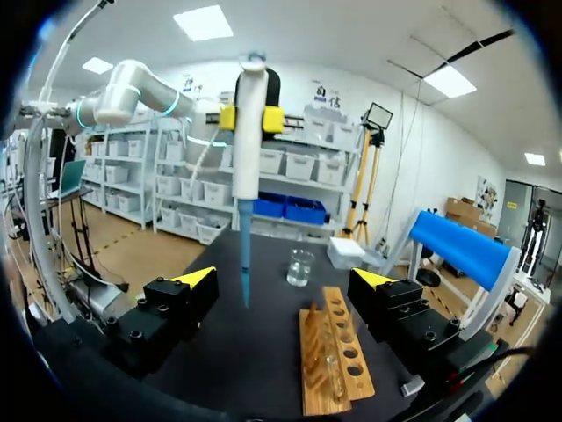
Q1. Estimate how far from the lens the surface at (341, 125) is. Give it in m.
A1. Roughly 1.744 metres

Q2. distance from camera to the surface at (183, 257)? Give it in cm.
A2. Roughly 170.6 centimetres

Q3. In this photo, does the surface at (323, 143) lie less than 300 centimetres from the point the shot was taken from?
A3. Yep

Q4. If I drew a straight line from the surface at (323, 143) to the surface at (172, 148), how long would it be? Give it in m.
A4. Roughly 1.754 metres

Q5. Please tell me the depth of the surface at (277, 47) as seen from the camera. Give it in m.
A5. Roughly 1.772 metres

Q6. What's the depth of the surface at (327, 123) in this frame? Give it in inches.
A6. Roughly 69.3 inches

